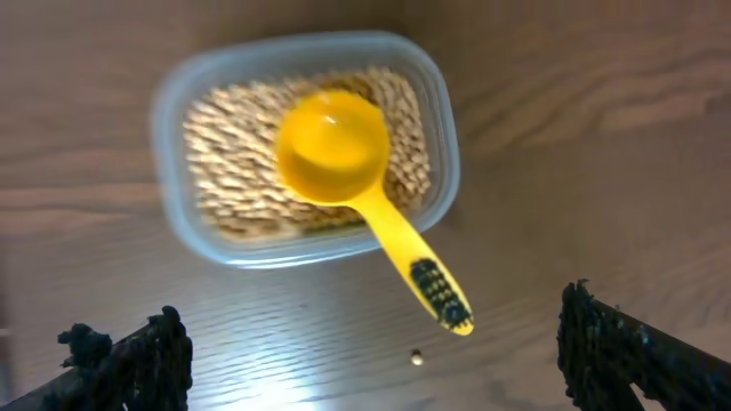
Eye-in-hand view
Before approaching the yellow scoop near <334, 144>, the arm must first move 1.7 cm to the left and 1.4 cm up.
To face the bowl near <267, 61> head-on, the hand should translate 5.2 cm to the left and 5.8 cm up.
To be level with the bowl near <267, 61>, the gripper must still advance 14.4 cm.
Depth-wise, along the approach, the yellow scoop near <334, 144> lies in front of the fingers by 13.6 cm.
